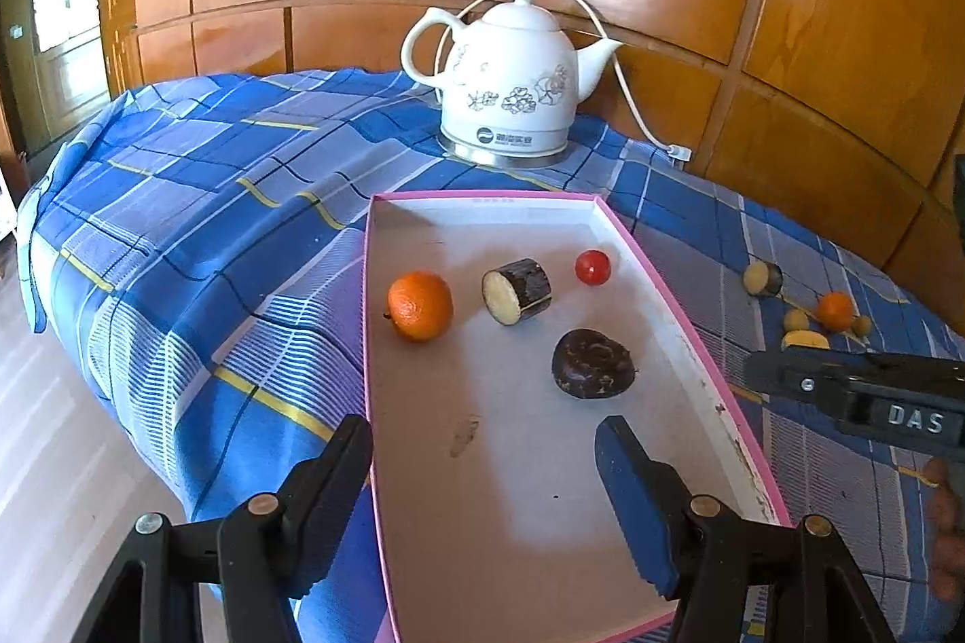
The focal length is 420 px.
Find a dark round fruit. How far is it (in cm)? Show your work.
Location: (593, 365)
Edge pixels: (551, 363), (633, 363)
Size in pixels = 633 - 551 = 82 px
True size ≈ 4.5 cm
Distance from the camera = focal length × true size / size in pixels = 420 × 4.5 / 82 = 23.0 cm
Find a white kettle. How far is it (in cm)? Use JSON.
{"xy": [513, 80], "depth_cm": 36.1}
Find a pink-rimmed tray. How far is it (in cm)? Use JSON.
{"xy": [510, 571], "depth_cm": 15.6}
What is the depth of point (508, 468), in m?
0.192
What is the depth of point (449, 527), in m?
0.168
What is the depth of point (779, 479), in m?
0.197
